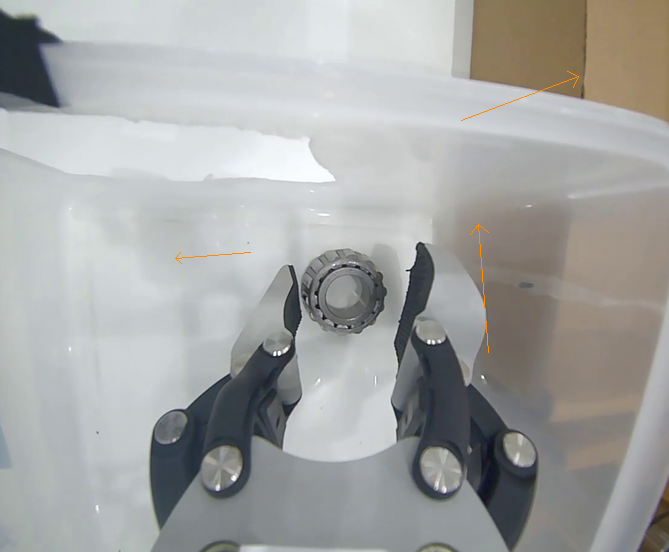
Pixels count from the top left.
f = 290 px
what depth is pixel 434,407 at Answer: 6.8 centimeters
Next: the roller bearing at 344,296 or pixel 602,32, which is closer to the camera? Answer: Pixel 602,32
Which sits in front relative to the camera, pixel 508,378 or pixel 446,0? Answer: Pixel 508,378
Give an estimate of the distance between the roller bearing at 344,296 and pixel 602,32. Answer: 12.5 centimeters
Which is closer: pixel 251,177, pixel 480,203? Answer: Pixel 480,203
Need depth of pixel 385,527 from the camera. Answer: 5.1 centimeters
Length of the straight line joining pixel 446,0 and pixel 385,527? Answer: 19.3 centimeters
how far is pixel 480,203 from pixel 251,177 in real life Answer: 9.7 centimeters
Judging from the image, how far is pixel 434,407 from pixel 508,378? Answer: 4.9 centimeters
